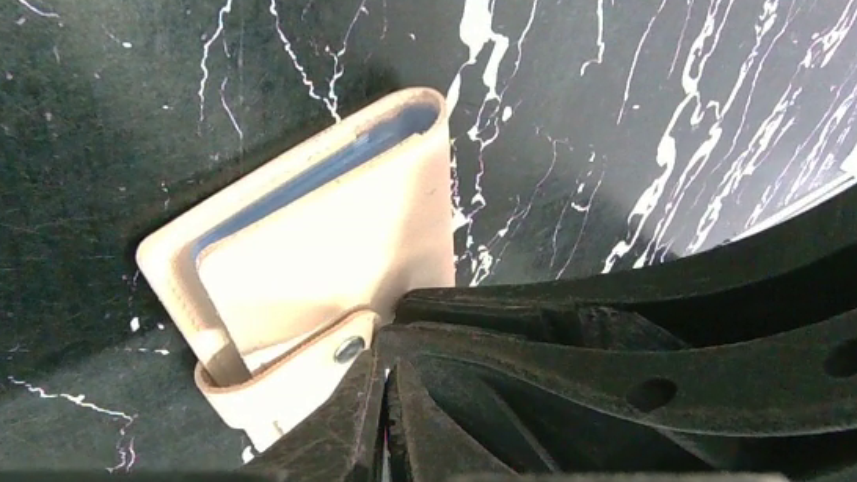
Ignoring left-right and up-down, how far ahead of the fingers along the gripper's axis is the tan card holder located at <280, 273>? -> 0.4 in
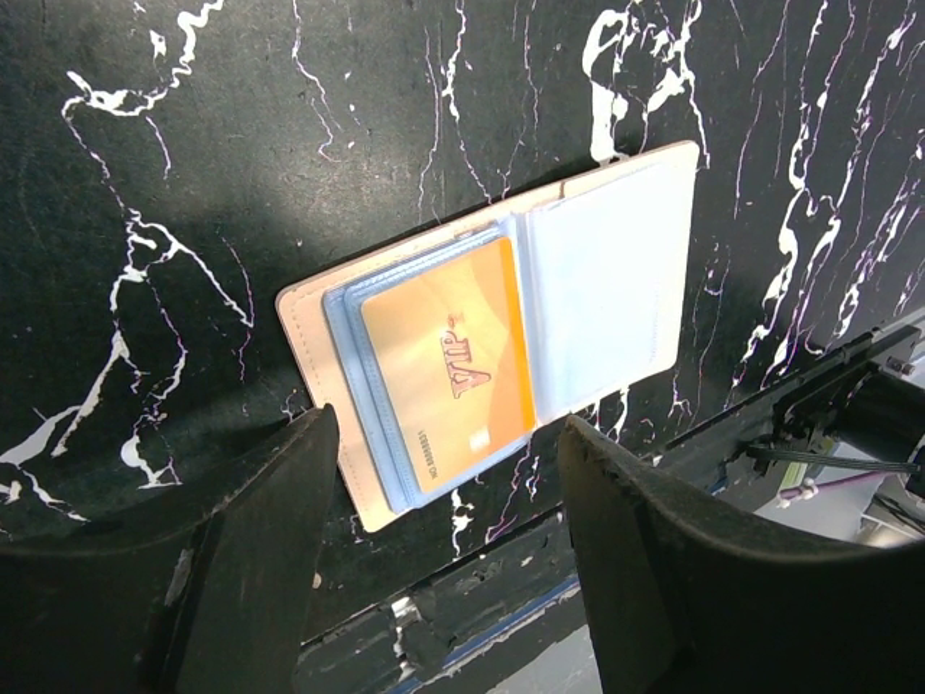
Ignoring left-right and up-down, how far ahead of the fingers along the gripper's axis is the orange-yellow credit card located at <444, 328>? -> 1.6 in
